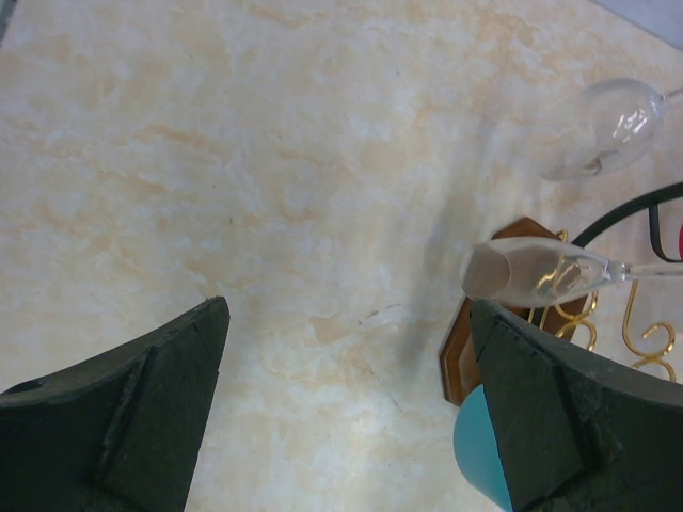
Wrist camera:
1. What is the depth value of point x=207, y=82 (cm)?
37.5 cm.
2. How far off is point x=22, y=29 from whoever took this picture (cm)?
33.7 cm.
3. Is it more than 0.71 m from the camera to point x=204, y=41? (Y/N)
N.
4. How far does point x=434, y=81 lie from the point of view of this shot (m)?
0.438 m.
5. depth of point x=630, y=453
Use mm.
65 mm.
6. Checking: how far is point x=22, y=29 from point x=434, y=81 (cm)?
37.1 cm.
